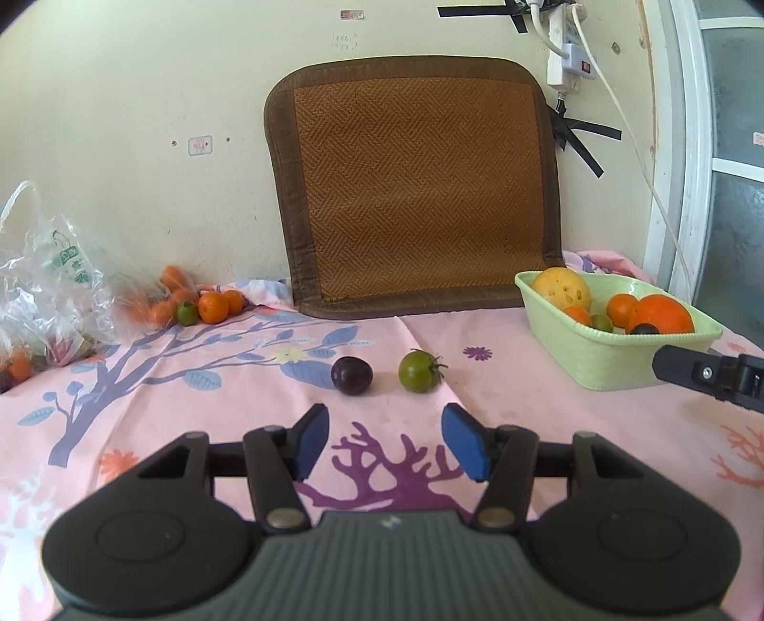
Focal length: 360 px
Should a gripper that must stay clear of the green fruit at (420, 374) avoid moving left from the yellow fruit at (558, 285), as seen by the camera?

Yes.

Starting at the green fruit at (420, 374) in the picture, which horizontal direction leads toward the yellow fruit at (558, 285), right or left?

Right.

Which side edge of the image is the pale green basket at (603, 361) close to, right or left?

Right.

